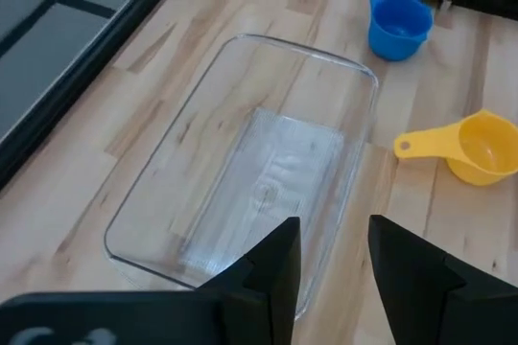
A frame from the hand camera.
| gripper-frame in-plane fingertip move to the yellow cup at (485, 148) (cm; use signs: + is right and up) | [19.9, -3.8] |
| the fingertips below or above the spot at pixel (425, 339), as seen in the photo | above |
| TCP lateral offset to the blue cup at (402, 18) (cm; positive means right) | 12.1 |
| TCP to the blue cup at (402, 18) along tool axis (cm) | 37.7 |
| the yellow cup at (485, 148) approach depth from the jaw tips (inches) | 10.0 |
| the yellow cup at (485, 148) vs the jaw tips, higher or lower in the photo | higher |
